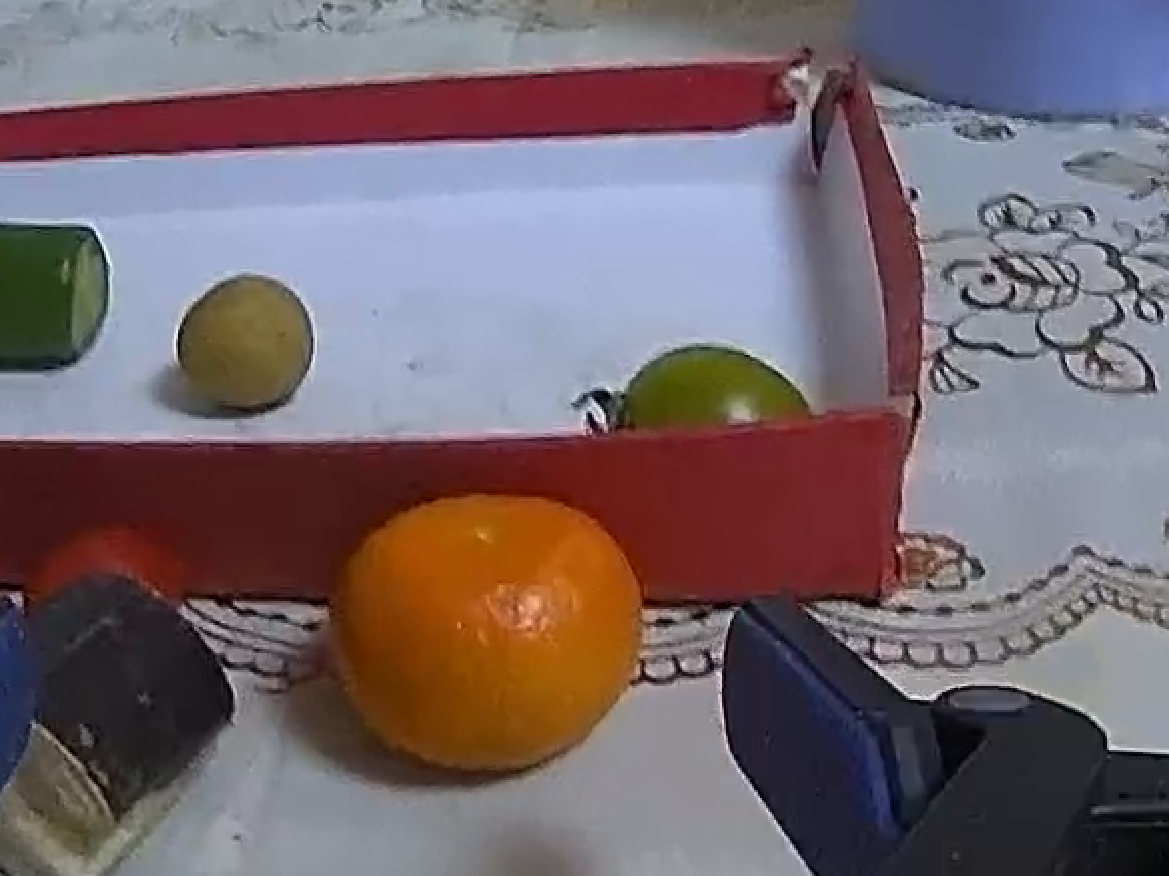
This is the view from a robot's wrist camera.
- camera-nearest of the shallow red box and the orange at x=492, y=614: The orange.
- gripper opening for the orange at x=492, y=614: 4.3 centimetres.
